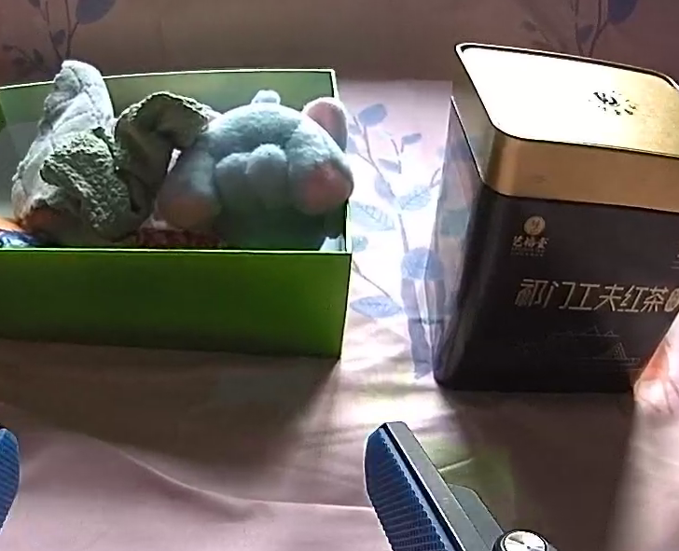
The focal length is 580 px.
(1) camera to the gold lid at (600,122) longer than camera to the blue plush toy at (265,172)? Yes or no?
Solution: No
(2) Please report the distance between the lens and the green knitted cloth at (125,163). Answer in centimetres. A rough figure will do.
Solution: 27 centimetres
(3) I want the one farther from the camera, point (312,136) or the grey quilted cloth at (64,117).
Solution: The grey quilted cloth at (64,117)
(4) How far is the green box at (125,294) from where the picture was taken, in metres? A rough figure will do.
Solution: 0.27 metres
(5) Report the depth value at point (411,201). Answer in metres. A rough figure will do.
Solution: 0.41 metres
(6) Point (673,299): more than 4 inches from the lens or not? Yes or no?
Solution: Yes
